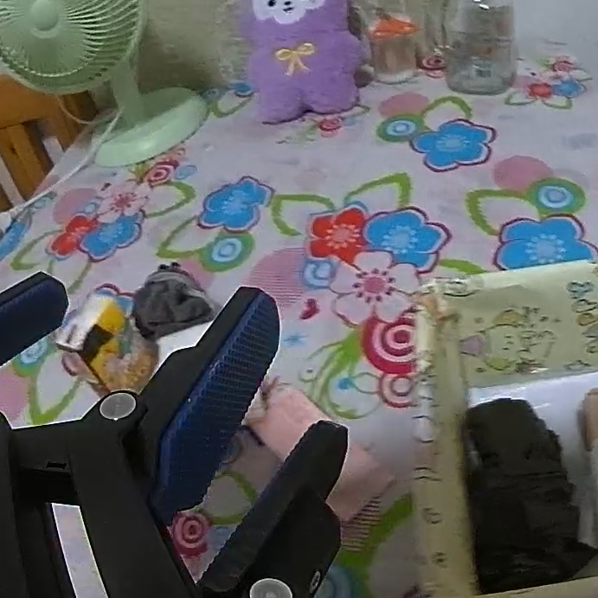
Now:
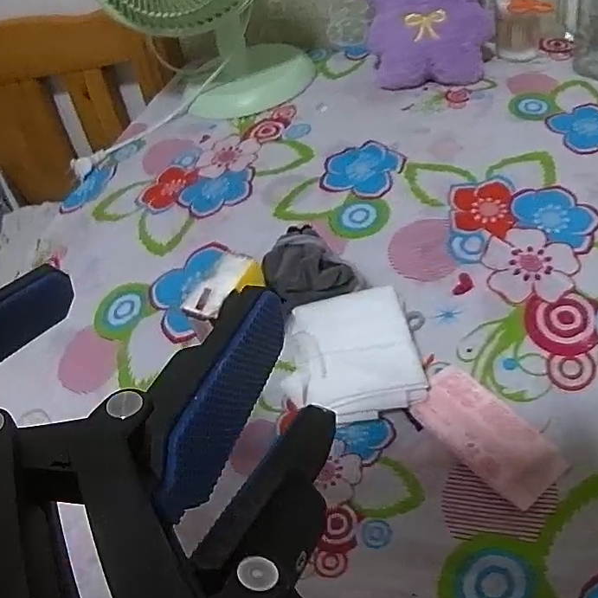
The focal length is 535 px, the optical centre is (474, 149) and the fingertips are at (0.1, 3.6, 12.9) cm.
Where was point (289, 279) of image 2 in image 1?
[152, 313]
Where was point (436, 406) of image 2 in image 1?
[273, 424]
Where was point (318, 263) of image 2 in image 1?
[178, 297]
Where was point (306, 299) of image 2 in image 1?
[168, 331]
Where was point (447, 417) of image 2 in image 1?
[281, 434]
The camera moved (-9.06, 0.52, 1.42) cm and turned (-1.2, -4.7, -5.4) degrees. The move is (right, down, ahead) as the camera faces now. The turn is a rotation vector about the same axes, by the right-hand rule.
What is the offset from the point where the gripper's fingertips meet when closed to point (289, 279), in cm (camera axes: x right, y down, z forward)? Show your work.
Match in image 1: (152, 313)
Lens distortion: too large to triangulate
Depth ≈ 32.0 cm
Right of the camera ≈ -11.8 cm
Down from the camera ≈ 8.3 cm
From the fingertips = (right, down, depth) - fingertips = (-11.8, 8.3, 32.0) - (0.1, 3.6, 12.9) = (-11.9, 4.7, 19.1) cm
Between the fingers? no
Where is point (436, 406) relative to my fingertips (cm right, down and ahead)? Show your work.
Match in image 1: (273, 424)
Lens distortion: too large to triangulate
Depth ≈ 26.9 cm
Right of the camera ≈ -2.1 cm
Down from the camera ≈ 14.1 cm
From the fingertips = (right, down, depth) - fingertips = (-2.1, 14.1, 26.9) - (0.1, 3.6, 12.9) = (-2.2, 10.5, 14.0) cm
Between the fingers? no
